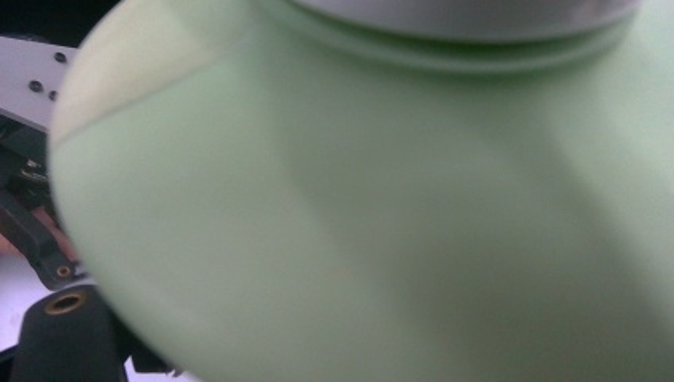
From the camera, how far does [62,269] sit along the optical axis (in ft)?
0.577

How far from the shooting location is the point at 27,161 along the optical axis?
173mm

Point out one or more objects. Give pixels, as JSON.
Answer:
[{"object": "green bottle", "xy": [358, 198]}]

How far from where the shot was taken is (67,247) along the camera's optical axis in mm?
179

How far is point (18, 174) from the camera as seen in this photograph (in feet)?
0.569

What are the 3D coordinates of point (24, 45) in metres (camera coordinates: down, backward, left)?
(-0.066, -0.158, 0.143)

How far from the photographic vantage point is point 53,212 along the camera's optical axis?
0.602ft

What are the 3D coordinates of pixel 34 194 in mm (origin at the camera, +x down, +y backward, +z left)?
(2, -178, 157)

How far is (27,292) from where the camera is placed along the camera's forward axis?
0.747 ft

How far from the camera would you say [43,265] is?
17.2 cm

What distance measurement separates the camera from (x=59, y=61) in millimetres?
165
